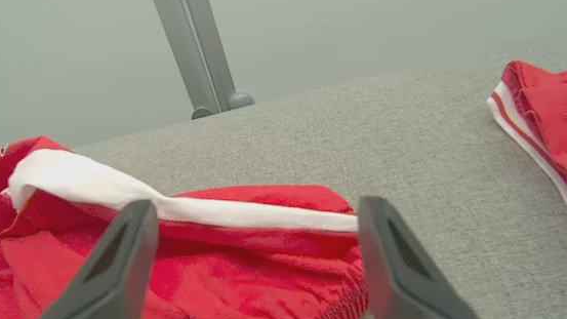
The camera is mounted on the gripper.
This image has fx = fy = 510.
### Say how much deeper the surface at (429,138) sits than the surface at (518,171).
45mm

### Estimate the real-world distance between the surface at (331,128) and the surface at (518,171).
126mm

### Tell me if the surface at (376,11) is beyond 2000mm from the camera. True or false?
false

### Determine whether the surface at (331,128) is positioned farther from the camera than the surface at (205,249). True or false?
true

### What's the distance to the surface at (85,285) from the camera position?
83mm

